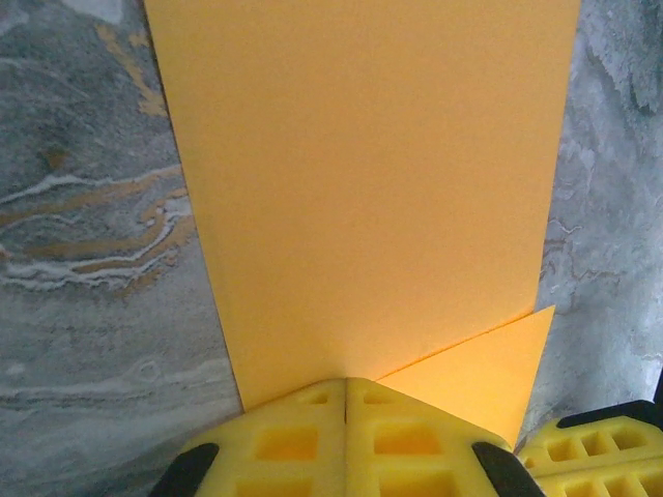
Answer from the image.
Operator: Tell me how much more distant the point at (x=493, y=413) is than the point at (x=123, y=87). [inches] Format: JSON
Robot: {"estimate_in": 3.7}
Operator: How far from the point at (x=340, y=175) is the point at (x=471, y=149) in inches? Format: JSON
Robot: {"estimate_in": 1.7}
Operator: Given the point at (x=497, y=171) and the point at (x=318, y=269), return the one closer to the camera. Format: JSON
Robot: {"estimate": "point at (x=318, y=269)"}
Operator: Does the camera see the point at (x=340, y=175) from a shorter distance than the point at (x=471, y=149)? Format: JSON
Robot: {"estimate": true}
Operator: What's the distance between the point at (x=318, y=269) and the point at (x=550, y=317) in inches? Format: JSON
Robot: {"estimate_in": 4.7}
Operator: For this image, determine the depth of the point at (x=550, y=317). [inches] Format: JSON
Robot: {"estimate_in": 6.3}
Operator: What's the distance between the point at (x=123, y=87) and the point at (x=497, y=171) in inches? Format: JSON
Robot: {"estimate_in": 3.7}
